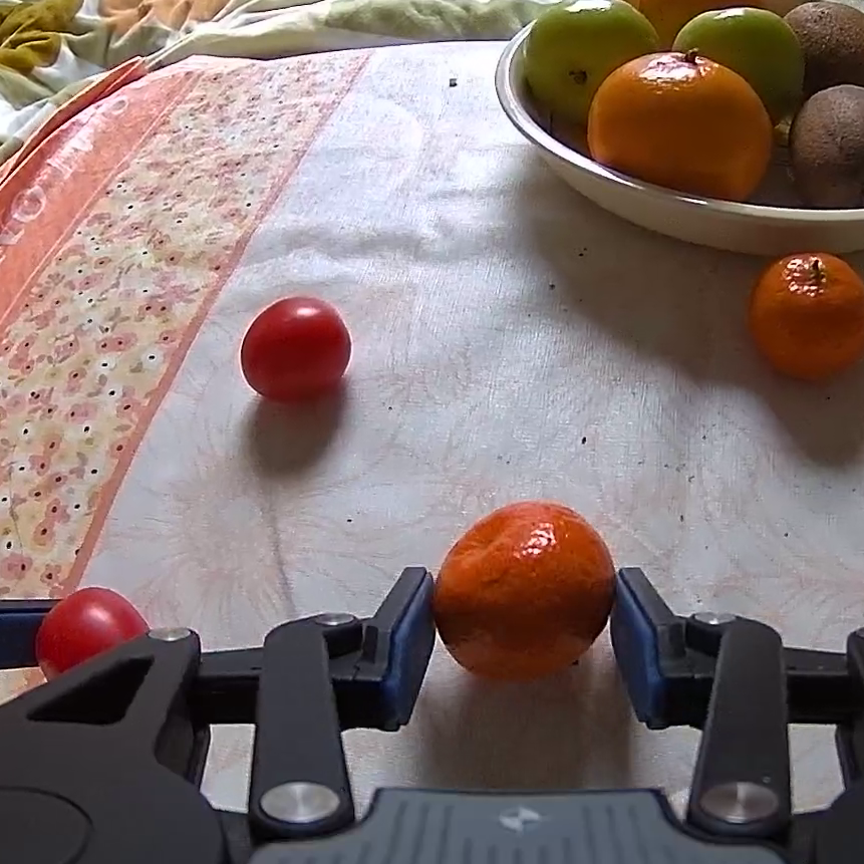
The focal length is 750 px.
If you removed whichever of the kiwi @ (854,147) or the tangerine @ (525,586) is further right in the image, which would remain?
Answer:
the tangerine
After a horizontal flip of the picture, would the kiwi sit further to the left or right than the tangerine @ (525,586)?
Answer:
left
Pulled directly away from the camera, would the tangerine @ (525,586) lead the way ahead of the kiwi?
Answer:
no
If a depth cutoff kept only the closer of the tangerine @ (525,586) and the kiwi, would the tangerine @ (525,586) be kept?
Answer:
yes
